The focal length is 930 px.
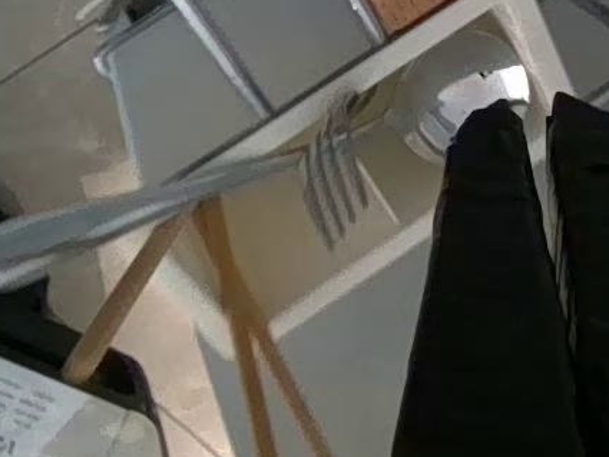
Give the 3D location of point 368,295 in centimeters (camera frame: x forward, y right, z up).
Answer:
(34.7, 2.4, -2.5)

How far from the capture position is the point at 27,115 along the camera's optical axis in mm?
813

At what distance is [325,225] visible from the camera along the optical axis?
0.342m

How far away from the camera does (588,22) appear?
0.409 m

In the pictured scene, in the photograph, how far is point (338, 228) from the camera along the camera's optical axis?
34.2 centimetres

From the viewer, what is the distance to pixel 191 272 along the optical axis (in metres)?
0.325

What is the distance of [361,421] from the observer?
12.37 inches

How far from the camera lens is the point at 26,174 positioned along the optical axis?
844 millimetres

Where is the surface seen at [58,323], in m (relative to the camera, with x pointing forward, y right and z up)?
(0.811, -0.198, -0.076)

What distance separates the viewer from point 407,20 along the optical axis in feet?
1.025

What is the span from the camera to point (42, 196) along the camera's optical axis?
33.99 inches

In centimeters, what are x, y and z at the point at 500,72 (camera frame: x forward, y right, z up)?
(32.3, 7.0, 5.6)
